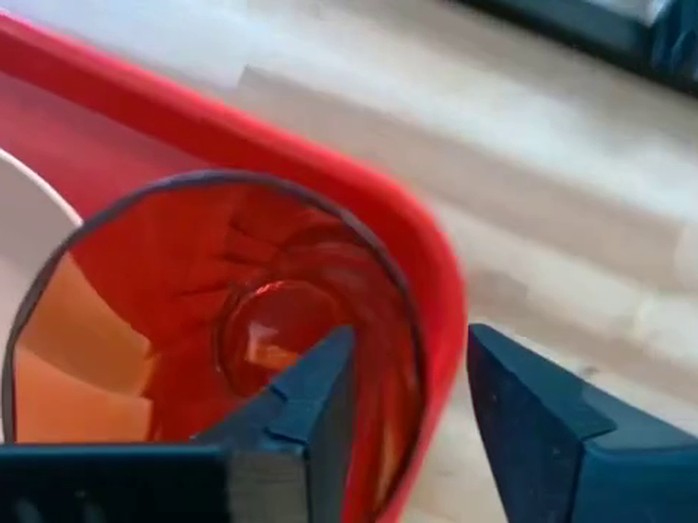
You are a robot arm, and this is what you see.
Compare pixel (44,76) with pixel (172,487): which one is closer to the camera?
I'd say pixel (172,487).
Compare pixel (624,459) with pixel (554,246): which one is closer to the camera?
I'd say pixel (624,459).
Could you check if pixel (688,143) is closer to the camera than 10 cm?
no
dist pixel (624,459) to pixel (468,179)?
About 19.3 cm apart.
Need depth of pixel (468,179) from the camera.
23.0 cm from the camera.
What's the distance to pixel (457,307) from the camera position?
Somewhere near 20.2 cm.
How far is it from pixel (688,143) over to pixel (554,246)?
Around 9.0 cm, point to point.
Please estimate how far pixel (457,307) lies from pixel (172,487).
It comes to 17.7 cm.
